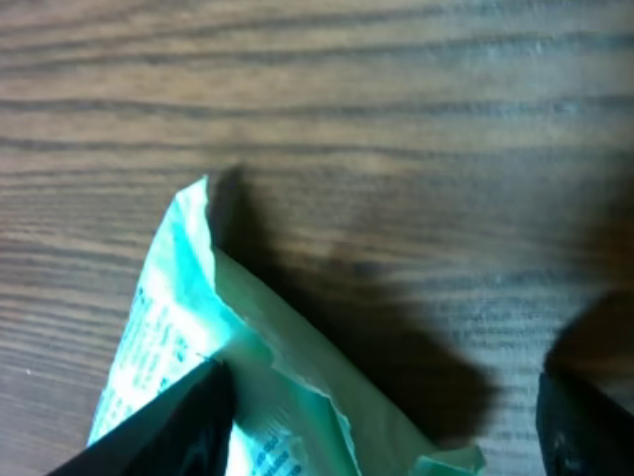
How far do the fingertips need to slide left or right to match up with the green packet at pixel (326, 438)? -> Probably 1.1 cm left.
